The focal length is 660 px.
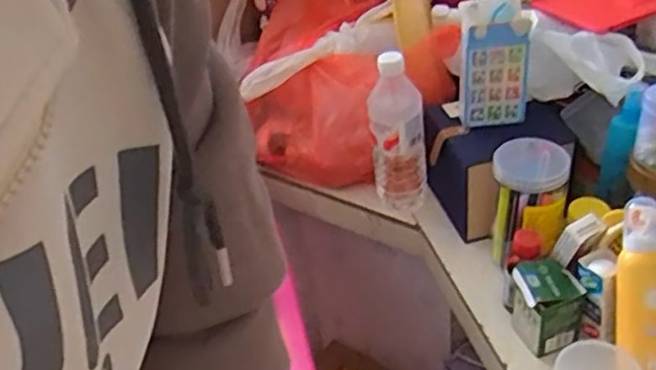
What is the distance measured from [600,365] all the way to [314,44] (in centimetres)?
57.8

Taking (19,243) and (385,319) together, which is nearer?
(19,243)

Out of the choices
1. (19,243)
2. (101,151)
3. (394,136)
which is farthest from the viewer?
(394,136)

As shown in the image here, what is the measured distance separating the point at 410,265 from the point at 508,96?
0.392 metres

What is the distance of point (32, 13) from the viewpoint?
168 mm

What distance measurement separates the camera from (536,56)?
2.597ft

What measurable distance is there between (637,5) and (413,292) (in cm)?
56.9

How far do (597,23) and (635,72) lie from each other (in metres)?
0.140

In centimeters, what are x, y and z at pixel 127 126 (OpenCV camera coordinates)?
(-6.7, -2.0, 23.1)

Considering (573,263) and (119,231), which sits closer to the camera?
(119,231)

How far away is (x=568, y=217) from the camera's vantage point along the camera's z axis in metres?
0.744

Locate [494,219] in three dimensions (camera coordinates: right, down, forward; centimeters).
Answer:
(20.0, 4.1, 76.5)

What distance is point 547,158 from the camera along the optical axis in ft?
2.355

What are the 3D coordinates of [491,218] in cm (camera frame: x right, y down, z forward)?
(19.8, 4.1, 77.4)

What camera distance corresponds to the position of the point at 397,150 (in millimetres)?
837

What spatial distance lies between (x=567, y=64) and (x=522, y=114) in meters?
0.083

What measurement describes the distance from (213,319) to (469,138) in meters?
0.548

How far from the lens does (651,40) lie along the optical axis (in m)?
0.795

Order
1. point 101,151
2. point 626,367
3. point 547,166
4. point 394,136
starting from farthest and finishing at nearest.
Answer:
point 394,136 → point 547,166 → point 626,367 → point 101,151

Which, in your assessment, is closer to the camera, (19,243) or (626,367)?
(19,243)

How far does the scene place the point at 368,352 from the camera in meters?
1.284

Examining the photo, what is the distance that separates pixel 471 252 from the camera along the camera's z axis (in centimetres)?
82.6

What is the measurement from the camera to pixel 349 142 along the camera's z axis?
2.970 ft
